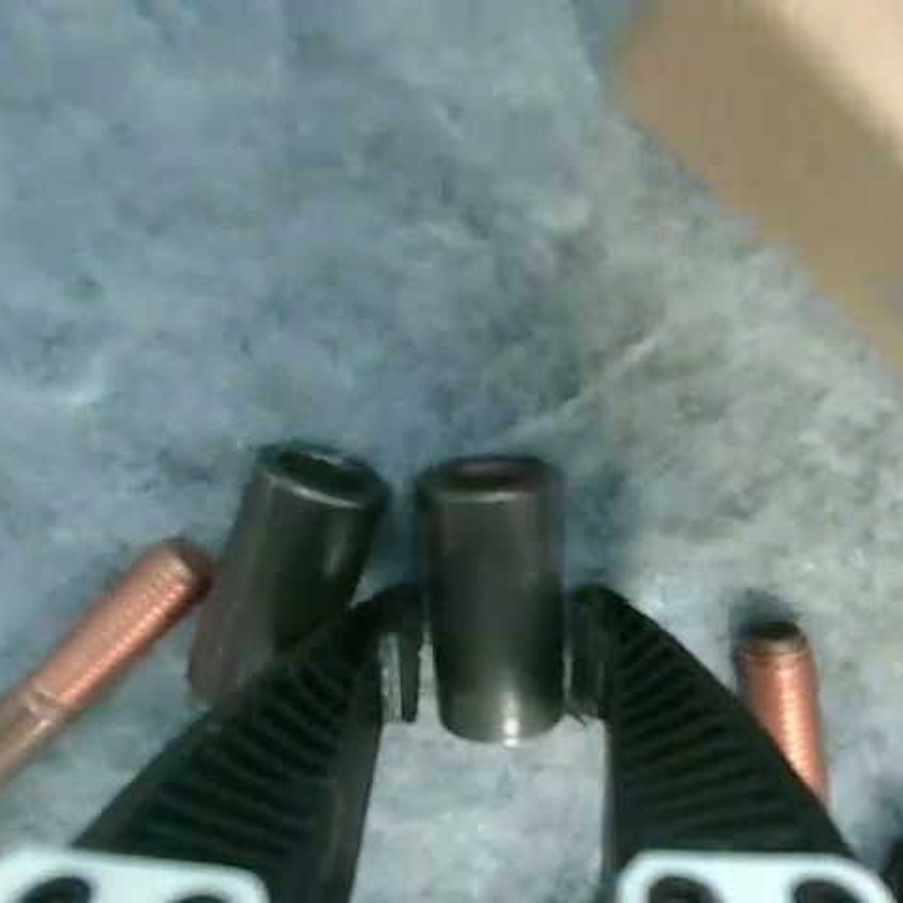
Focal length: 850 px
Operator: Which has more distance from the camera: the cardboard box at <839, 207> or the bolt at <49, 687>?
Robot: bolt
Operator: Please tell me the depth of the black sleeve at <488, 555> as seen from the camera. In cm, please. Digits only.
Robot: 10.5
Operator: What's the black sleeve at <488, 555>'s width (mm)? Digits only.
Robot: 18
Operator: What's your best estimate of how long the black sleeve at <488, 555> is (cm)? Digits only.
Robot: 3.8
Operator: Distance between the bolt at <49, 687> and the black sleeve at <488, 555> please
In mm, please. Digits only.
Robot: 66
